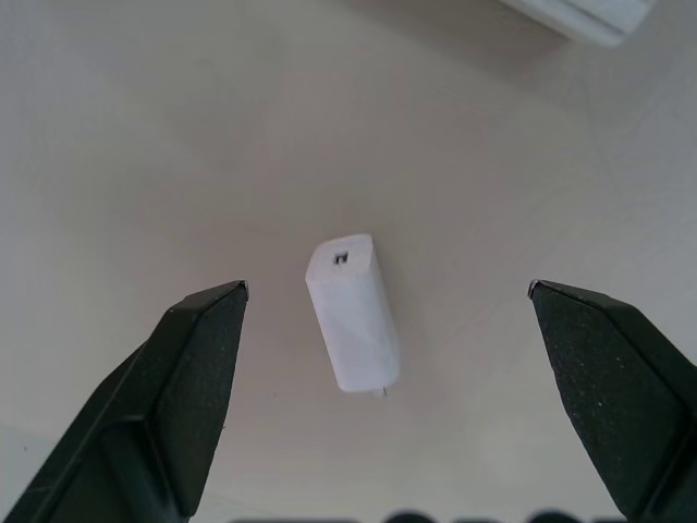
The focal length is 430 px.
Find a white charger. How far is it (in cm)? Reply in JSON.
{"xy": [351, 314], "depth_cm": 14.6}
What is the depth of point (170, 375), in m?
0.06
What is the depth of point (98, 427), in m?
0.06
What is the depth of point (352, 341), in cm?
15.1
